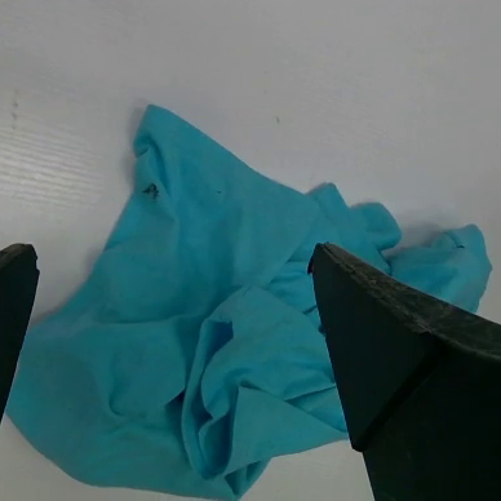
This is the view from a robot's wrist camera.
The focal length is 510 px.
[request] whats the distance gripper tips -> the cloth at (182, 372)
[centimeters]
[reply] 14.6
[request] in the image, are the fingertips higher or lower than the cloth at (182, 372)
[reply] higher
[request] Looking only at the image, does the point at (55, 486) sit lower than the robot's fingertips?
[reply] yes
